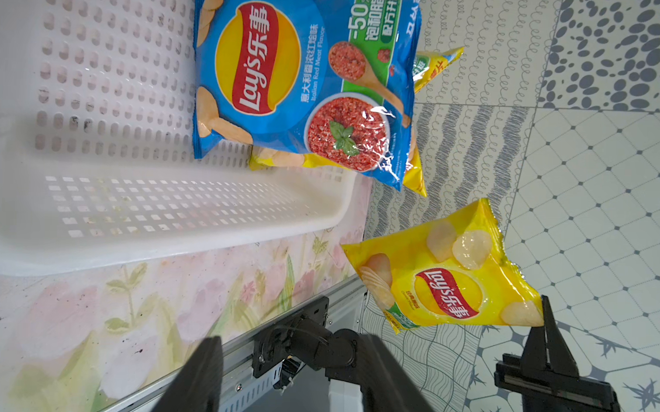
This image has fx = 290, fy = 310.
depth excess of pixel (x=136, y=342) over pixel (x=200, y=95) - 4.5 centimetres.
viewer distance to pixel (x=225, y=375) - 41.9 centimetres.
pixel (x=264, y=381) z distance from camera - 50.3 centimetres.
estimated depth of pixel (x=267, y=370) - 48.9 centimetres.
pixel (x=267, y=370) to pixel (x=264, y=381) dist - 2.9 centimetres.
pixel (x=485, y=26) distance to camera - 62.6 centimetres.
spatial distance pixel (x=200, y=95) to pixel (x=485, y=26) - 62.3 centimetres.
pixel (x=383, y=149) depth - 24.2 centimetres.
